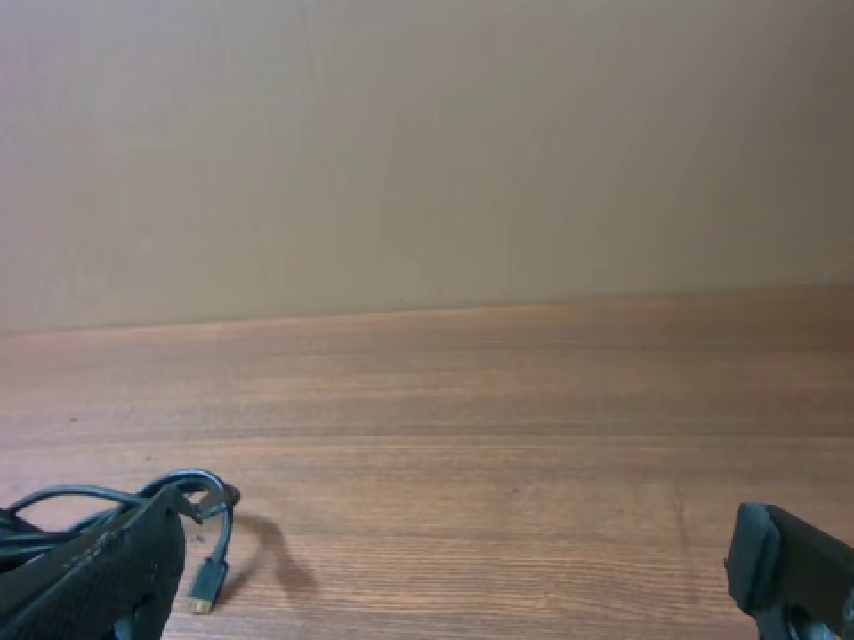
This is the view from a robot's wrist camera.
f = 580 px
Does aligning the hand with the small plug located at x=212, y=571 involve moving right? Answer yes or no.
no
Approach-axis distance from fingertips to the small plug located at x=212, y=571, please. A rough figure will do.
Approximately 17 cm.
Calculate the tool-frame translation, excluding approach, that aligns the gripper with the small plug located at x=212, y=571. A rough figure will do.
Left by 15 cm, down by 20 cm.
